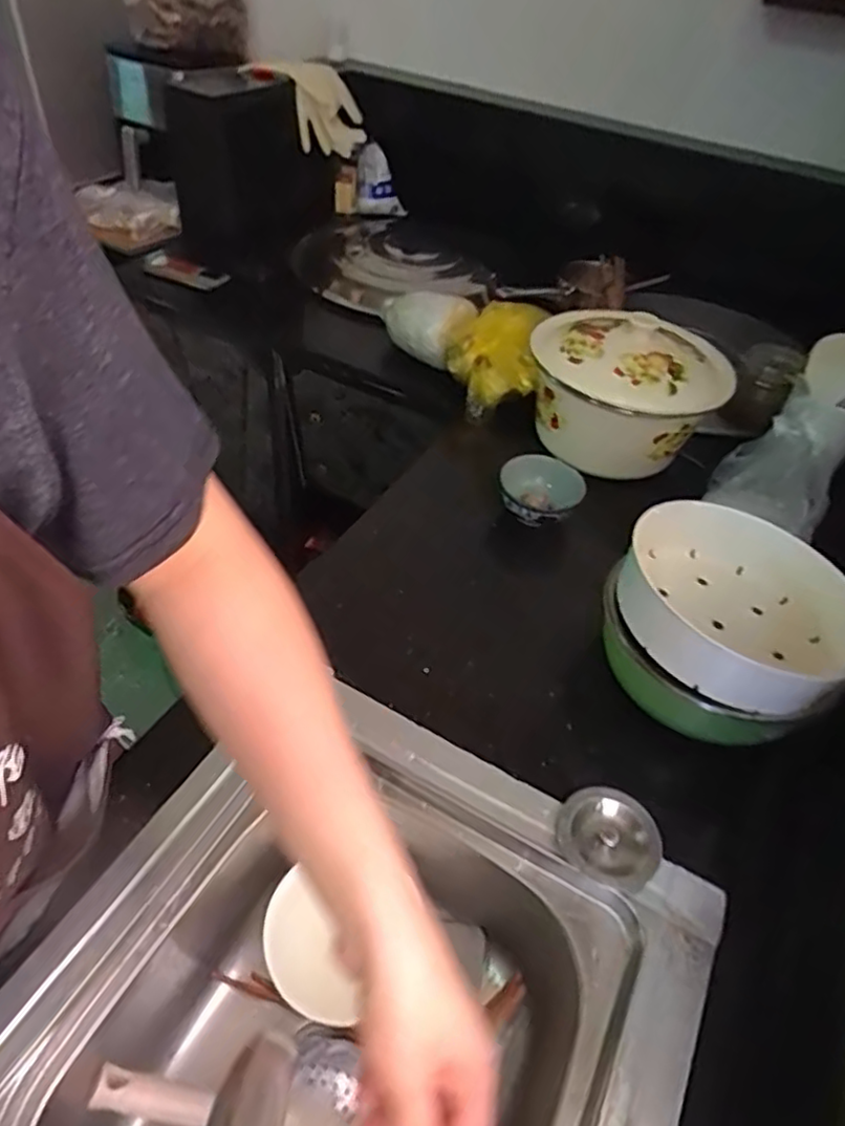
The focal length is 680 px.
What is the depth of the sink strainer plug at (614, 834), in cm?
58.0
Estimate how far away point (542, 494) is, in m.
0.827
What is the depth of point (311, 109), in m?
1.228
